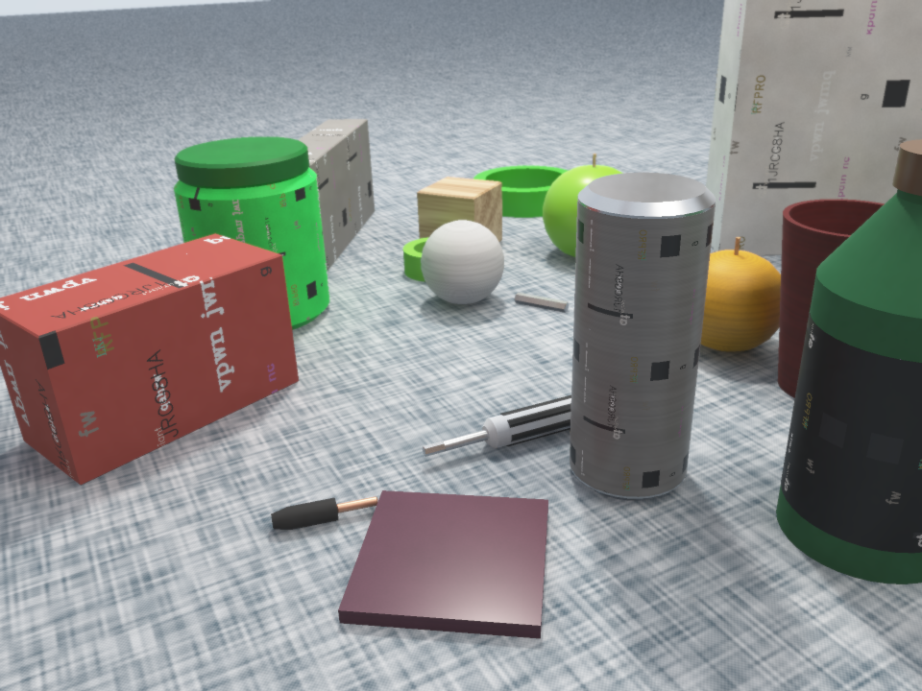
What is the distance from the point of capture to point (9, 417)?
0.44m

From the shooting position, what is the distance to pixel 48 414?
37.5cm

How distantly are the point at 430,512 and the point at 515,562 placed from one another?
0.153ft

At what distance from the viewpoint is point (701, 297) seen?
12.71 inches

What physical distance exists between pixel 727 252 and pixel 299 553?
29.4cm

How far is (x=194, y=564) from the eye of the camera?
32.9 centimetres

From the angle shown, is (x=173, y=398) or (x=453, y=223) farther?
(x=453, y=223)

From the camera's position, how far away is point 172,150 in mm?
1049

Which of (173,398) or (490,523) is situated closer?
(490,523)

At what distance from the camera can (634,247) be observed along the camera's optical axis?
30.4 centimetres

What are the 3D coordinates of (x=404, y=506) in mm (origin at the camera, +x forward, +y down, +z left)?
(349, 69, 24)

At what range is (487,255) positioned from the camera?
0.53 m

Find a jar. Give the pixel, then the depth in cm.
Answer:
[259,208], 48.6 cm

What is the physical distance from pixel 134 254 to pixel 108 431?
33.5 centimetres

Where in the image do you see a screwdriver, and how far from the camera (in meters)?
[514, 426], 0.392 meters

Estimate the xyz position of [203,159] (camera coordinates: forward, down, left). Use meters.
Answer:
(0.488, -0.111, 0.154)

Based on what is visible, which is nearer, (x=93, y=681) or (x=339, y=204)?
(x=93, y=681)

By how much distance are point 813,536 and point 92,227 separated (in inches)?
26.41

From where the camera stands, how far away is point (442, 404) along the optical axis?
43.9 centimetres
